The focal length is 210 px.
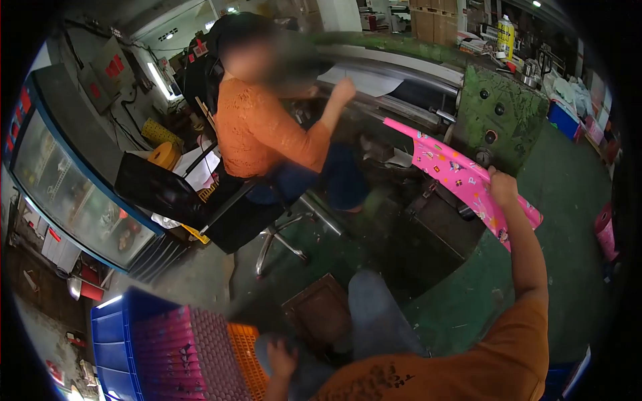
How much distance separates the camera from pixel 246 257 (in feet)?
4.331

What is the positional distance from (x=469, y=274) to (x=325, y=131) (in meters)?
1.141

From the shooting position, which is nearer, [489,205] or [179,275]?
[489,205]

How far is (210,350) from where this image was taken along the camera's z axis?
501 millimetres

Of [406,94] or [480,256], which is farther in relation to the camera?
[480,256]

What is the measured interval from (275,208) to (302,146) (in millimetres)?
365

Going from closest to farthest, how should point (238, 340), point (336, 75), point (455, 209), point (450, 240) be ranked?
point (450, 240) < point (455, 209) < point (238, 340) < point (336, 75)

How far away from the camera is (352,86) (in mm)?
624

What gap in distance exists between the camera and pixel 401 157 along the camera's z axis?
1.331 meters

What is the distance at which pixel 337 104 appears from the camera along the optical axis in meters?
0.607

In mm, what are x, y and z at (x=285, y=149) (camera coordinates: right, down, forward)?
(-85, -160, 576)

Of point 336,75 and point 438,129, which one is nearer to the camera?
point 438,129

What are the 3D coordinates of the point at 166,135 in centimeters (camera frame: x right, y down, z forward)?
(-209.6, -96.8, 222.0)

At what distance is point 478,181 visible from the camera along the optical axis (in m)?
0.444

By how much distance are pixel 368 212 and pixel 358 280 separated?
479 millimetres

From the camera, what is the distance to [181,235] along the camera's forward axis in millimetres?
1374

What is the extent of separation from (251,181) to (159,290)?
145.1cm

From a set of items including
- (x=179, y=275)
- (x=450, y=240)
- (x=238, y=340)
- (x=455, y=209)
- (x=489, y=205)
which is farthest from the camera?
(x=179, y=275)

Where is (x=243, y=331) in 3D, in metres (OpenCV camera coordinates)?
(-0.376, 0.670, 0.882)

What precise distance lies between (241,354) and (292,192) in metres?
0.814

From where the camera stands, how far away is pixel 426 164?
1.940 ft

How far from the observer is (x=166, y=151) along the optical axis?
1.592 m

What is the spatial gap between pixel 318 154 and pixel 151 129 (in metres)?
2.757
